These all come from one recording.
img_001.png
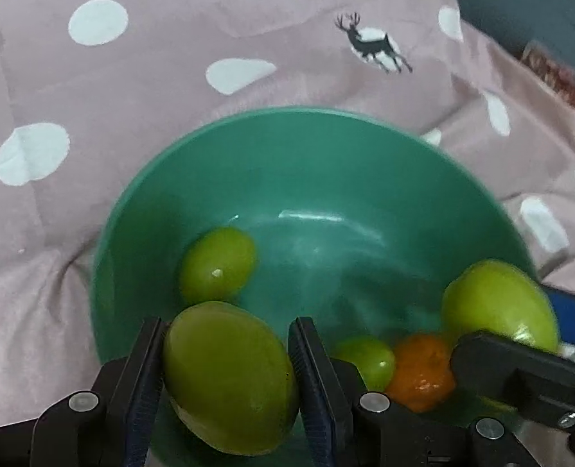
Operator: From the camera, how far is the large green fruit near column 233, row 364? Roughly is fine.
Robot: 4in
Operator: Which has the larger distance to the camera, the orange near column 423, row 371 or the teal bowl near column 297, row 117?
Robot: The teal bowl
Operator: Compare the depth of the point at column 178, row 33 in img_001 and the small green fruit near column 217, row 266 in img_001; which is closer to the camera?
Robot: The small green fruit near column 217, row 266 in img_001
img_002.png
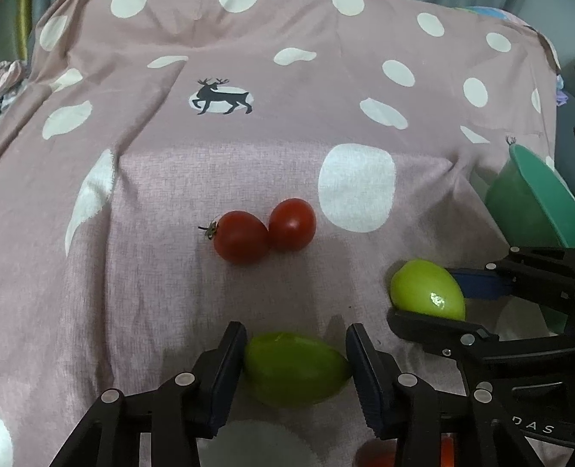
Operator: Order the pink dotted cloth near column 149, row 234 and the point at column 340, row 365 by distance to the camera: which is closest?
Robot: The point at column 340, row 365
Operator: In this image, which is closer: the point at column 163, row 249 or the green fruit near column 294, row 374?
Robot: The green fruit near column 294, row 374
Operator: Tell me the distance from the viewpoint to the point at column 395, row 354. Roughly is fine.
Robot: 5in
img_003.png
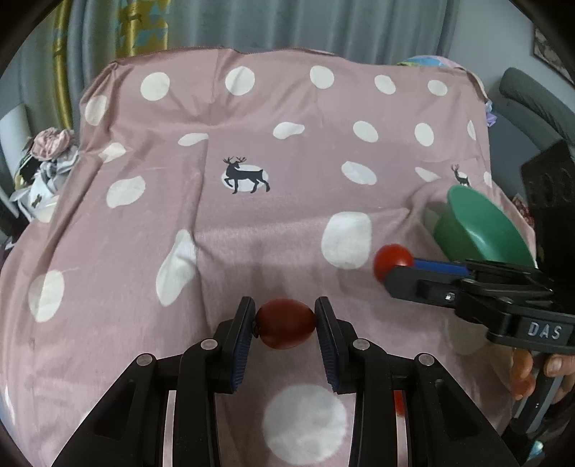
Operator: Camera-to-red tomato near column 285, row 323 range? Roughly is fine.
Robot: 4in
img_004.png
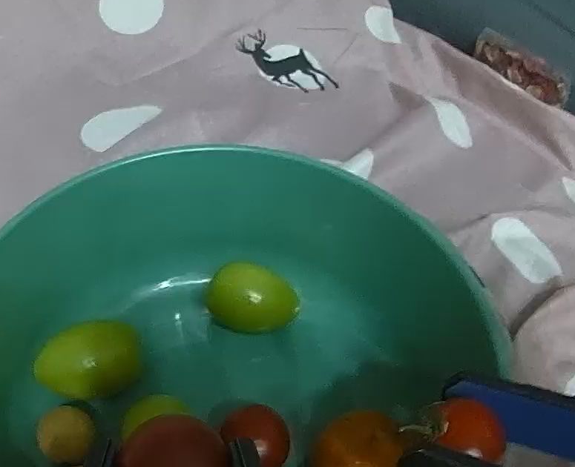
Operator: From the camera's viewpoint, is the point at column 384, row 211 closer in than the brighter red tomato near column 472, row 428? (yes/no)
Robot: No
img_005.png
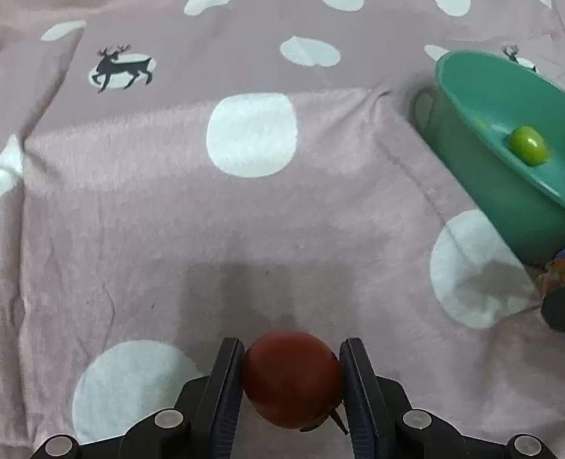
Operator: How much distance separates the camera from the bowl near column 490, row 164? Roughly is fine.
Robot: 8in
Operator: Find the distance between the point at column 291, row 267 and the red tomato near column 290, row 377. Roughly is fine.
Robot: 4in
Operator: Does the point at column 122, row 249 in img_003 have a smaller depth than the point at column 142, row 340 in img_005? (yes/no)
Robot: No
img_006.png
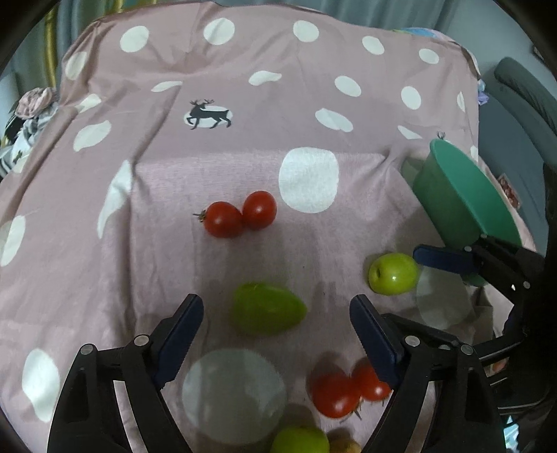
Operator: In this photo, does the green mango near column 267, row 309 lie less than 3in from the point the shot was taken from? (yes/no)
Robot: No
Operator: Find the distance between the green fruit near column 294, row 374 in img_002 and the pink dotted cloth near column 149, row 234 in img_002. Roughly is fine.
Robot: 4in
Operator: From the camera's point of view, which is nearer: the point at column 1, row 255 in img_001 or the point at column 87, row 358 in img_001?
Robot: The point at column 87, row 358 in img_001
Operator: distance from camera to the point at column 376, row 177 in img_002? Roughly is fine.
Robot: 7in
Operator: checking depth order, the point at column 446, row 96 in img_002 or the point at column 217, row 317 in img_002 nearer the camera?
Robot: The point at column 217, row 317 in img_002
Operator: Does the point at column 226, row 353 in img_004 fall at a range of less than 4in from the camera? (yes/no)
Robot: No
